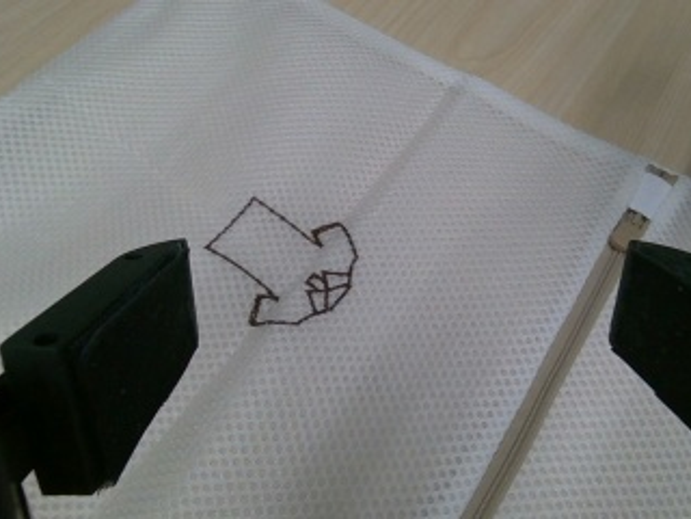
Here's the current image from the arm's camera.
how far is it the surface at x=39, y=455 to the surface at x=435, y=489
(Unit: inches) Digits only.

6.0

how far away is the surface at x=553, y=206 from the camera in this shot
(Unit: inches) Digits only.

9.2

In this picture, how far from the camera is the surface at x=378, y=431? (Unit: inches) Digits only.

7.5

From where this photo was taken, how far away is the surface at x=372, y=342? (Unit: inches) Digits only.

8.1

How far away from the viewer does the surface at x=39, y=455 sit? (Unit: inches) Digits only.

2.6

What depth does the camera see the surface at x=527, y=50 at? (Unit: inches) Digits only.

11.0

